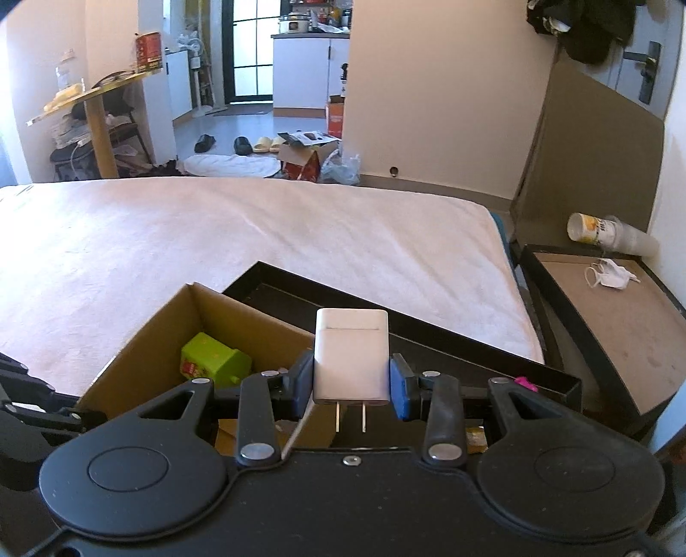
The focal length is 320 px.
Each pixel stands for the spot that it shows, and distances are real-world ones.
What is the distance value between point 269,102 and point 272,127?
0.834m

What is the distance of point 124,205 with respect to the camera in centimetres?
54.2

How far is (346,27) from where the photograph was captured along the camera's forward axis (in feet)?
6.421

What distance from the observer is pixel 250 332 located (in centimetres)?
25.5

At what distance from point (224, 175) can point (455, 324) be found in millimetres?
1577

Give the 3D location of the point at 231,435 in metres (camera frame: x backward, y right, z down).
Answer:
(-0.240, -0.105, 0.132)

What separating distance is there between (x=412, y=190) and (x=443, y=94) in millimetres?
490

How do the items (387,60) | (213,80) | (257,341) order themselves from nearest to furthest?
(257,341), (387,60), (213,80)

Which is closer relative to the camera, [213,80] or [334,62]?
[334,62]

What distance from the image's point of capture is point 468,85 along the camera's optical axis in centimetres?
114.5

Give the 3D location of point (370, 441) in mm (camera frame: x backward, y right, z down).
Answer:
(-261, 16, 141)

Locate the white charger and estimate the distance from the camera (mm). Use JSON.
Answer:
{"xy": [351, 354], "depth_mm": 129}

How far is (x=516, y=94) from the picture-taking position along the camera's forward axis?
1.121 metres

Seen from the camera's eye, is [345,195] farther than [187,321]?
Yes

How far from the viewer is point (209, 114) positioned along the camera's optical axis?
259.5 cm

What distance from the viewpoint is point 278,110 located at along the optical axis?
242.8 centimetres

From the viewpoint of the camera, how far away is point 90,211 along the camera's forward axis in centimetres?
53.0

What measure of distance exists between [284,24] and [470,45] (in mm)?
1752
